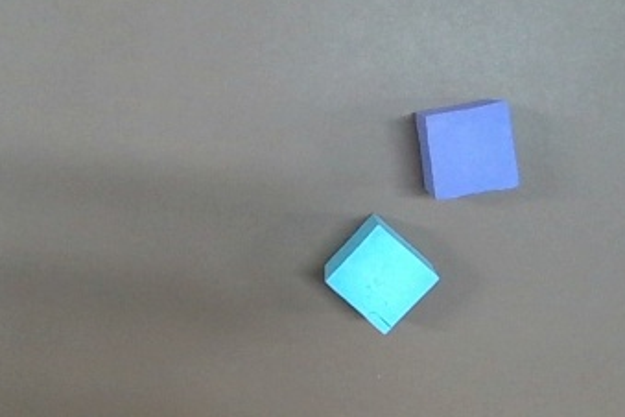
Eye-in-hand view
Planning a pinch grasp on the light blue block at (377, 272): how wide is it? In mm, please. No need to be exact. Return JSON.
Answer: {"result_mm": 67}
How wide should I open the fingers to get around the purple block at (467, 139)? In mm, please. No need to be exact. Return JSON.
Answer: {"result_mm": 65}
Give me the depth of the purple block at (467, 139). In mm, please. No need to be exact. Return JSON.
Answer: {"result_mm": 499}
